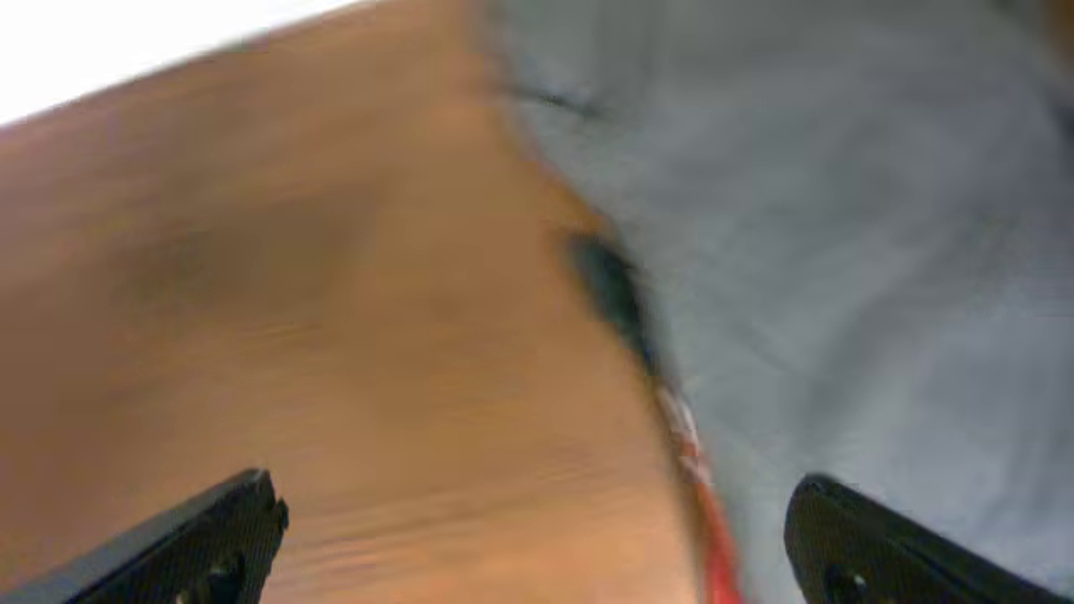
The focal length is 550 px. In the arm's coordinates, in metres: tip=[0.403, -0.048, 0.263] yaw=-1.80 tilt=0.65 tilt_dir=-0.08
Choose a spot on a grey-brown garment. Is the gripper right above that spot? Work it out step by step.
Grey-brown garment: pixel (818, 151)
Where the gripper would land: (580, 439)
Error right in the picture ≈ 0.146 m
Error up in the picture ≈ 0.168 m
Picture right, in the arm's axes = (cos(yaw), sin(yaw)) = (cos(-1.80), sin(-1.80)) = (-0.227, -0.974)
Picture up, in the arm's axes = (-sin(yaw), cos(yaw)) = (0.974, -0.227)
Move = error right × picture right + error up × picture up = 0.146 × (-0.227, -0.974) + 0.168 × (0.974, -0.227) = (0.130, -0.180) m
Goal = tip + move = (0.403, -0.048) + (0.130, -0.180) = (0.533, -0.228) m
Distance to move = √(0.130² + (-0.180)²) = 0.222 m
Lined up (within 0.02 m)? 0.222 ≥ 0.02, so no
